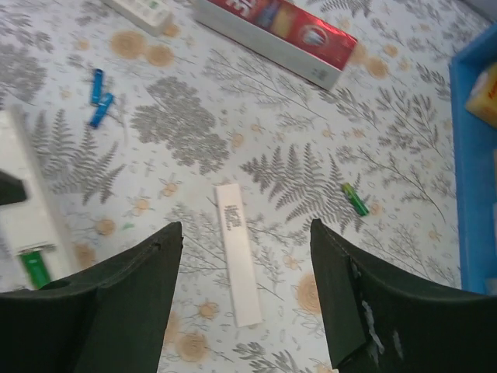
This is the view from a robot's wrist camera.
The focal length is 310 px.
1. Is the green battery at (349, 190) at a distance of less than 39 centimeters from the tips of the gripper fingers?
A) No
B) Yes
B) Yes
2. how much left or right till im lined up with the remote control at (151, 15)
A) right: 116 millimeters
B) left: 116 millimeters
B) left: 116 millimeters
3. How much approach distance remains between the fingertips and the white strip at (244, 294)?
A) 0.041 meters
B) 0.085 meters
A) 0.041 meters
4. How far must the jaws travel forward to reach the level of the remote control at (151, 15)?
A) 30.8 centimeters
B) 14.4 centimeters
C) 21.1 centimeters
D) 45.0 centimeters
A) 30.8 centimeters
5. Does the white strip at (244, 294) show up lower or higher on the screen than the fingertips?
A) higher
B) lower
B) lower
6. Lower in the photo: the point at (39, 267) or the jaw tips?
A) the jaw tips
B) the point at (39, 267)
B) the point at (39, 267)
